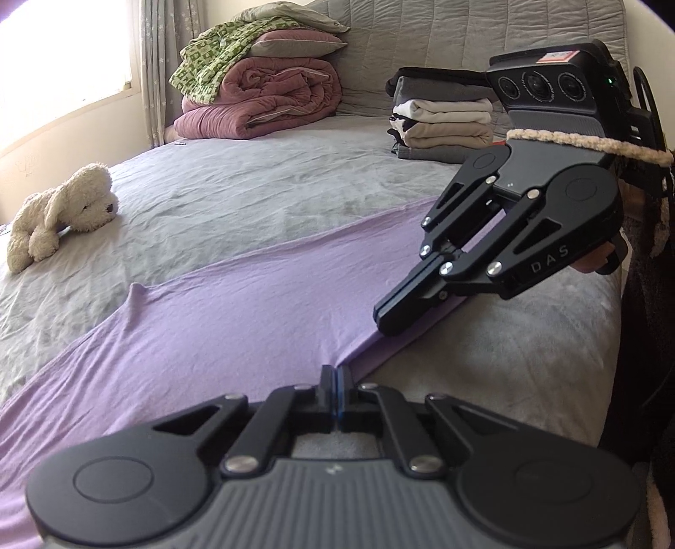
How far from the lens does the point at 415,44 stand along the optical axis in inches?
32.21

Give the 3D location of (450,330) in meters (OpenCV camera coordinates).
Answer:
(0.076, 0.022, 0.194)

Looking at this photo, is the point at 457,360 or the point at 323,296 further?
the point at 323,296

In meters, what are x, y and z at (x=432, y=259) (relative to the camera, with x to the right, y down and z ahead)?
(0.052, -0.020, 0.160)

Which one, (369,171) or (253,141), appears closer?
(369,171)

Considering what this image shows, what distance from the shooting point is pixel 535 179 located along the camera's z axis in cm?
13.7

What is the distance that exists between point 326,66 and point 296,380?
129.0cm

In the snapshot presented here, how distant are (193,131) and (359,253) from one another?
4.040 feet

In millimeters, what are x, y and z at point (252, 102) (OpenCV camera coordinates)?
(-278, -663, 901)

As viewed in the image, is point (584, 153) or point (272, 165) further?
point (272, 165)

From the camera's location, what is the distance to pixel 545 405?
0.14 m

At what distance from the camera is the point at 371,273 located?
25.0cm

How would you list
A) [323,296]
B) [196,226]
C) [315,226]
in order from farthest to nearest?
[196,226]
[315,226]
[323,296]

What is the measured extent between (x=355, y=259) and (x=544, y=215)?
0.17m

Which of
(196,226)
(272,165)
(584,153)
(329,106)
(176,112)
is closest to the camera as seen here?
(584,153)

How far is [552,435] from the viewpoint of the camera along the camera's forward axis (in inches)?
2.37

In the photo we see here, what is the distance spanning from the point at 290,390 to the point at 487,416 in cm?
6.5

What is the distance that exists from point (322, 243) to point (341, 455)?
0.20 m

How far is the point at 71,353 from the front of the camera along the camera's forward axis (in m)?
0.19

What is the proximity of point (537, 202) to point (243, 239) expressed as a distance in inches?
10.87

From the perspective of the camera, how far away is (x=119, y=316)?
0.721 feet

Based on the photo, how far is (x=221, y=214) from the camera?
0.39 m

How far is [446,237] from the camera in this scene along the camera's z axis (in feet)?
0.57
